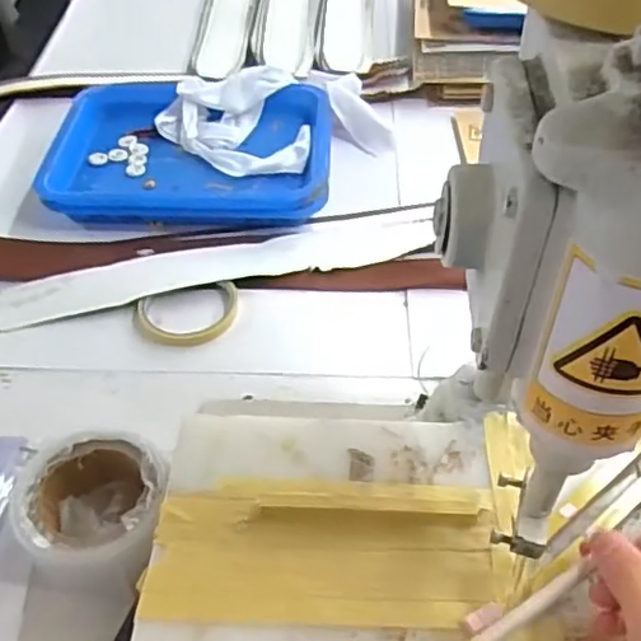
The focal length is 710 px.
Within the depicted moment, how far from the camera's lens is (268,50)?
901mm

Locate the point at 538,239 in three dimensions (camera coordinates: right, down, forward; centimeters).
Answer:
(7.4, -2.7, 24.5)

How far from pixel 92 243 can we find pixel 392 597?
1.520 ft

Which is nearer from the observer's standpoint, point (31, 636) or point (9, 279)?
point (31, 636)

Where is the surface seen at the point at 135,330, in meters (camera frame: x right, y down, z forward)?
(-0.160, 0.009, 0.613)

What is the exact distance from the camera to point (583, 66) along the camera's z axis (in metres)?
0.260

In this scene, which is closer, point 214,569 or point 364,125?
point 214,569

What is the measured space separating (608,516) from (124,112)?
63.6cm

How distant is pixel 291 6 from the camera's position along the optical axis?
0.973 metres

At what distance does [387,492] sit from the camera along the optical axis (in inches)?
16.98

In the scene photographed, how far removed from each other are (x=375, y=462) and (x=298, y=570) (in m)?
0.088

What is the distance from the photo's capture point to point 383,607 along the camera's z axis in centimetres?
38.4

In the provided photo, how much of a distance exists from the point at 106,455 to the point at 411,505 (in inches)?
9.17

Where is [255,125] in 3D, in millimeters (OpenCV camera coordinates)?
(-71, -211, 791)

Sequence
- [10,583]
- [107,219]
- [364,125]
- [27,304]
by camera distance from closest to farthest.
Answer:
[10,583] → [27,304] → [107,219] → [364,125]

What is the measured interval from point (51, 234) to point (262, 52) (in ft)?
1.200

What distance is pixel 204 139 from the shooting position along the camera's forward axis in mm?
761

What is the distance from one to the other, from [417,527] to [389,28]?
75.8cm

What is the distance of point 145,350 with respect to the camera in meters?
0.600

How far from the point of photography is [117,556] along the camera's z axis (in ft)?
1.397

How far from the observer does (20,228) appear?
709 mm

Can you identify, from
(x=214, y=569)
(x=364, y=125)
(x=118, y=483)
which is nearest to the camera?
(x=214, y=569)

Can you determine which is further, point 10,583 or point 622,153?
point 10,583
